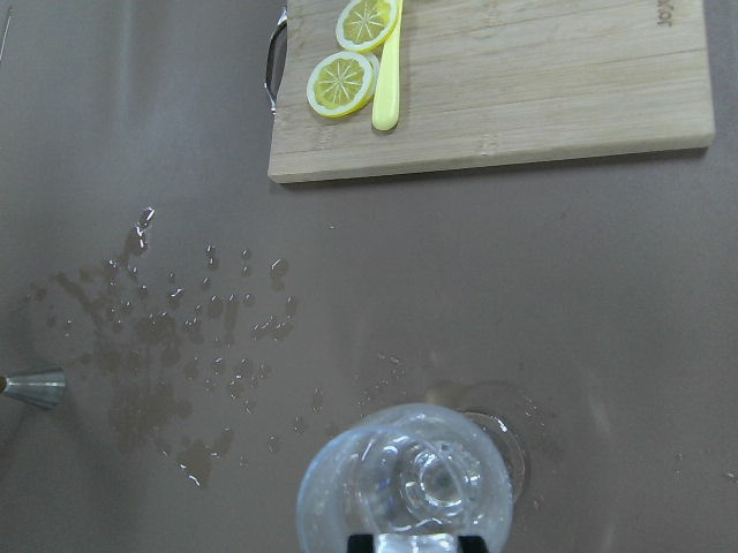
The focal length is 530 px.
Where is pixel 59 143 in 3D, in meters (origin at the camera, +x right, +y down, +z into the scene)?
(-0.340, -0.144, 0.582)

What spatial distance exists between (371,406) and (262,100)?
0.296 m

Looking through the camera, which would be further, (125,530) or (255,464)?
(125,530)

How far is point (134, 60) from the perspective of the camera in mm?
570

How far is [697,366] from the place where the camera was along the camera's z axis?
0.326 metres

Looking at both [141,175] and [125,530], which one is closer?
[125,530]

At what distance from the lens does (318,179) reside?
1.463ft

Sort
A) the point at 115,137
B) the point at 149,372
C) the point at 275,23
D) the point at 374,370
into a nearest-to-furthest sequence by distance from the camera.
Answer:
1. the point at 374,370
2. the point at 149,372
3. the point at 275,23
4. the point at 115,137

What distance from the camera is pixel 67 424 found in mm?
488

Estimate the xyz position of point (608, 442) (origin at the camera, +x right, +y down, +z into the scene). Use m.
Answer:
(0.149, 0.105, 0.334)

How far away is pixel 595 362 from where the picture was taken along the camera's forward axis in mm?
347

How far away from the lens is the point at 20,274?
1.823 ft

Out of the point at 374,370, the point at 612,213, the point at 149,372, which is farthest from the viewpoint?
the point at 149,372

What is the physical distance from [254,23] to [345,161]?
20.4cm

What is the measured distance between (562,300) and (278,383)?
0.223m

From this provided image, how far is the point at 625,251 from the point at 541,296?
0.203ft

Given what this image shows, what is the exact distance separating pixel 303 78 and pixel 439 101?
128mm

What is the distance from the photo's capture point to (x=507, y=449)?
352 millimetres

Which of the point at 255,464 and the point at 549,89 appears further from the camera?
the point at 255,464

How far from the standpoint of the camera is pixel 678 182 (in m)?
0.354

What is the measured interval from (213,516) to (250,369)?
116 mm

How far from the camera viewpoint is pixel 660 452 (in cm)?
32.3

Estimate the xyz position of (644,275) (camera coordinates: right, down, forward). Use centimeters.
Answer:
(17.9, 0.1, 34.8)
